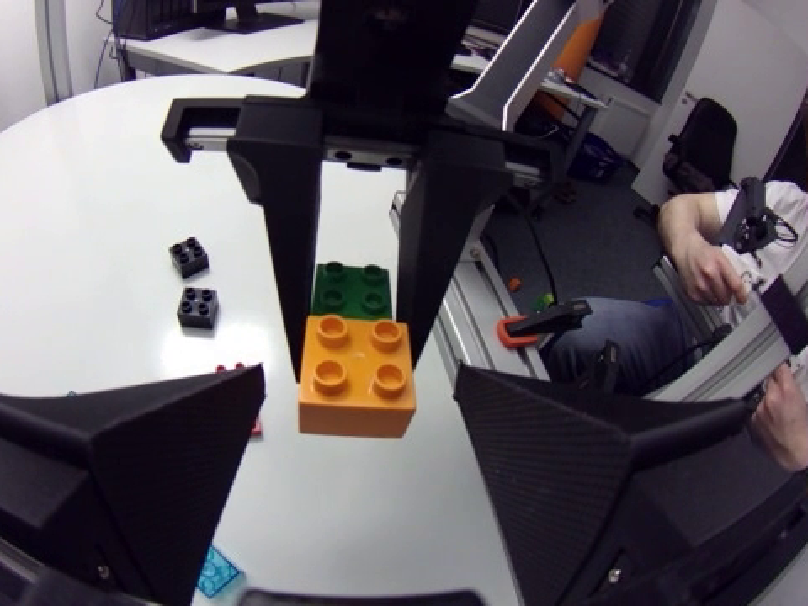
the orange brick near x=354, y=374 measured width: 33 millimetres
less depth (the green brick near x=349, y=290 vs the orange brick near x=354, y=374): the orange brick
